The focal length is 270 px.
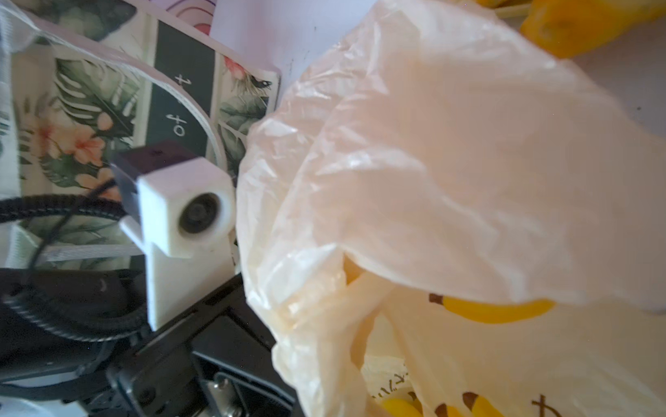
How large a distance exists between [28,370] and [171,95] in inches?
9.11

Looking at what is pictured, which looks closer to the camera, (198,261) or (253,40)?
(198,261)

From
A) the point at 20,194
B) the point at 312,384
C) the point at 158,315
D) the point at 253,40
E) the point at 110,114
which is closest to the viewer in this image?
the point at 312,384

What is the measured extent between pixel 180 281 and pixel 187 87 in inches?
8.99

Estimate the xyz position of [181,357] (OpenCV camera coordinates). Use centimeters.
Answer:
(-7.1, 6.5, 12.2)

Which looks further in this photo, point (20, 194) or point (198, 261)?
point (20, 194)

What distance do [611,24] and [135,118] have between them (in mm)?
345

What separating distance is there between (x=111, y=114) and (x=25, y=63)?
6.0 cm

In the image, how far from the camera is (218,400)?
5.15 inches

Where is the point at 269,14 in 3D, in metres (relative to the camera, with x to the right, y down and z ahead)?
(-0.096, -0.270, 0.416)

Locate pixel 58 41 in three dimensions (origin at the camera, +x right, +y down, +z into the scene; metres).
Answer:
(-0.214, -0.122, 0.209)

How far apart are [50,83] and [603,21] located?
36.1 centimetres

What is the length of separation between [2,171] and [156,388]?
0.691 ft

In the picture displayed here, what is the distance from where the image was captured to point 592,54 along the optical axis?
0.171 metres

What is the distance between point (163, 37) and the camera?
0.266 meters

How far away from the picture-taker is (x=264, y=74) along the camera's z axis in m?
0.356

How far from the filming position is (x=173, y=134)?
0.927ft

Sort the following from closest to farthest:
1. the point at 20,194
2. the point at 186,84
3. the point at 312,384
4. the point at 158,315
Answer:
the point at 312,384, the point at 158,315, the point at 20,194, the point at 186,84

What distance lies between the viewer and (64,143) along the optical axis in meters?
0.229

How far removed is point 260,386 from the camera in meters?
0.116

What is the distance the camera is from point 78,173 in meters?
0.238

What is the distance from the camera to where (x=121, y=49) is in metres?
0.244
